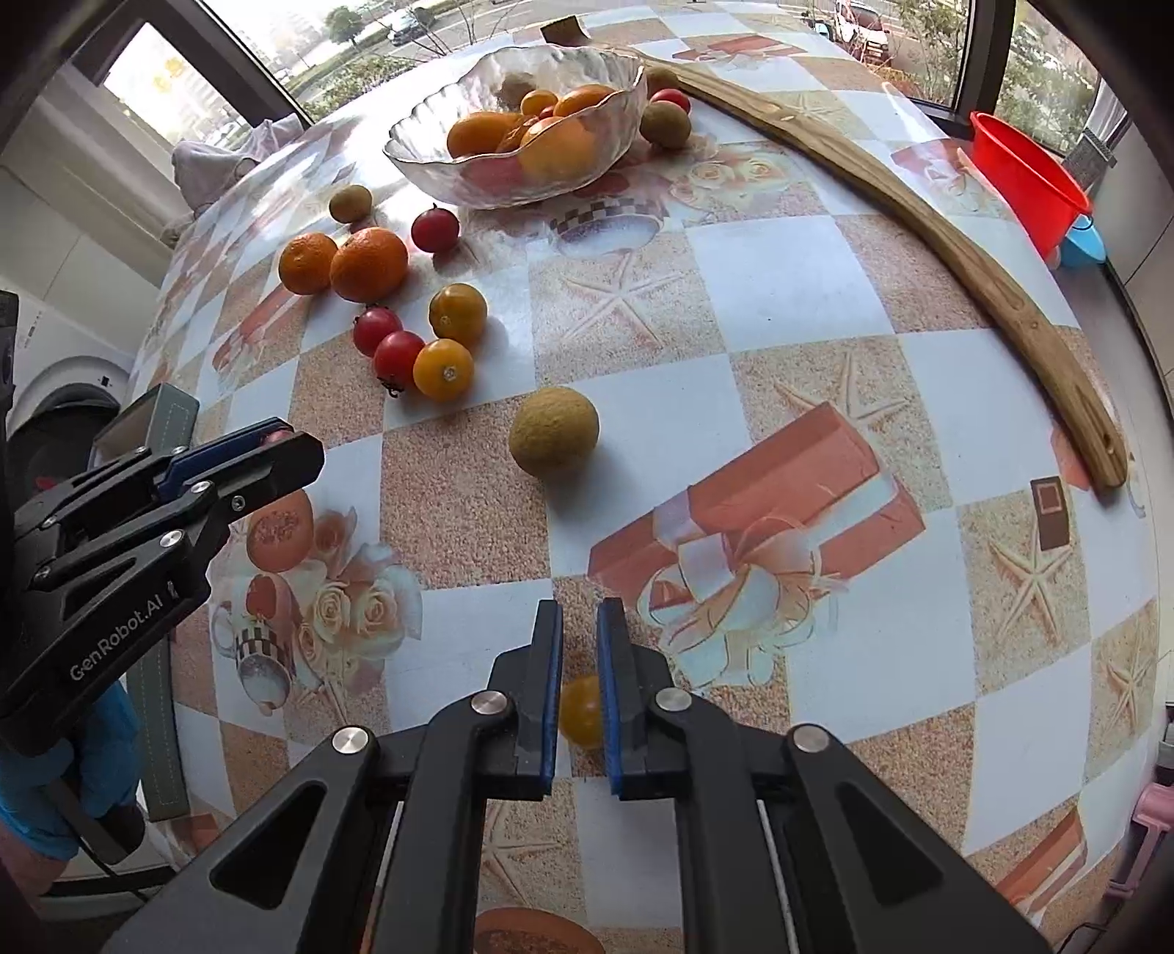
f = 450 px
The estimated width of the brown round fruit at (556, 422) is 24 millimetres.
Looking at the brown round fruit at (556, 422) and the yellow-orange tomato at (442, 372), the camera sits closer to the brown round fruit.
